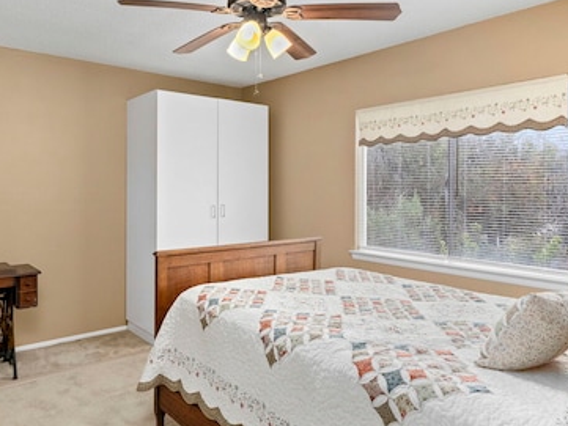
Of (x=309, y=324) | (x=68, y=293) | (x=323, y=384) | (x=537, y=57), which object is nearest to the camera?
(x=323, y=384)

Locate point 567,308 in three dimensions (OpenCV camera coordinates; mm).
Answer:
(873, 294, 1649)

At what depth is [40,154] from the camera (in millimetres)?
3839

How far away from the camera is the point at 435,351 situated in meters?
1.84

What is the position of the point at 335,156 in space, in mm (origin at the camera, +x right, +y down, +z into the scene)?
(456, -528, 4475)

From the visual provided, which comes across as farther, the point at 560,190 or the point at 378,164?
the point at 378,164

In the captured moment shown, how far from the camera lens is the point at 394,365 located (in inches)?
66.3

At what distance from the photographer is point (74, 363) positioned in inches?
140

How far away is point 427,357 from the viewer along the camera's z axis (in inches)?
69.3

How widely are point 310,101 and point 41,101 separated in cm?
246

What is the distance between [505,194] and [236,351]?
2314 millimetres

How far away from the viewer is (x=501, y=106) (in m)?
3.37

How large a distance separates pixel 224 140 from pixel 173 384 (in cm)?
260

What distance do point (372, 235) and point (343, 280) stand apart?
1.36 m

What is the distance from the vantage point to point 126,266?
4.42 metres

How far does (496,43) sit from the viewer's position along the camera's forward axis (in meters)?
3.37

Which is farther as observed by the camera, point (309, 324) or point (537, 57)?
point (537, 57)

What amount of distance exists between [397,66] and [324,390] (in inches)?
117

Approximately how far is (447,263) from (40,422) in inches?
116

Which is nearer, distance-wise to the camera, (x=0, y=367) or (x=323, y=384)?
(x=323, y=384)

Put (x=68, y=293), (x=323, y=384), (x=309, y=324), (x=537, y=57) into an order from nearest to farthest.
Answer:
(x=323, y=384), (x=309, y=324), (x=537, y=57), (x=68, y=293)

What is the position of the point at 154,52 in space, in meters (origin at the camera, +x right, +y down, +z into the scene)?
(-1.09, -1.36, 3.87)

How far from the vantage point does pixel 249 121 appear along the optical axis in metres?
4.74
